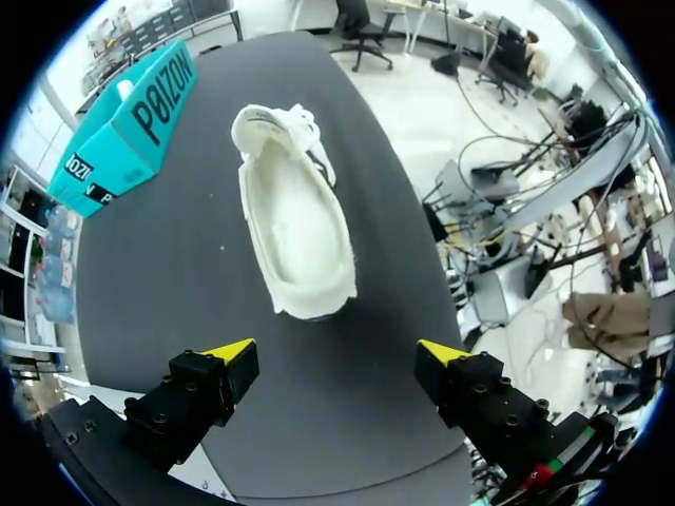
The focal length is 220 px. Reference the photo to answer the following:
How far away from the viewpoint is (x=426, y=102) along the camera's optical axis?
145.4cm

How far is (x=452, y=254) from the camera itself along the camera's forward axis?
95.6 cm

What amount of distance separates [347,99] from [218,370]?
0.443 m

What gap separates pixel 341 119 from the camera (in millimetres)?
325

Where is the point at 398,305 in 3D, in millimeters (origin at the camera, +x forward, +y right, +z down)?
(254, 71, 55)

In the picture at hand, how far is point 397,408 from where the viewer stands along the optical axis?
22.1cm

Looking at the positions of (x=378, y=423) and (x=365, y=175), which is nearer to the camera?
(x=378, y=423)

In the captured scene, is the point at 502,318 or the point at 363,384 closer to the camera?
the point at 363,384

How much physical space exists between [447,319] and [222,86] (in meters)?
0.640

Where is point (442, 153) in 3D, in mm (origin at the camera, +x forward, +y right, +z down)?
(1292, 715, -725)

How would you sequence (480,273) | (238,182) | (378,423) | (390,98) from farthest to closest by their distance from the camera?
(390,98), (480,273), (238,182), (378,423)

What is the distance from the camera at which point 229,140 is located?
304mm

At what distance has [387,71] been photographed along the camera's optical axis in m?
1.557

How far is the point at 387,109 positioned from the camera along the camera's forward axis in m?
1.380

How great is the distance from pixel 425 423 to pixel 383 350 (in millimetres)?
127

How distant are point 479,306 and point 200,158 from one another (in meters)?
1.123

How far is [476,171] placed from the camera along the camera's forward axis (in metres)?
0.832
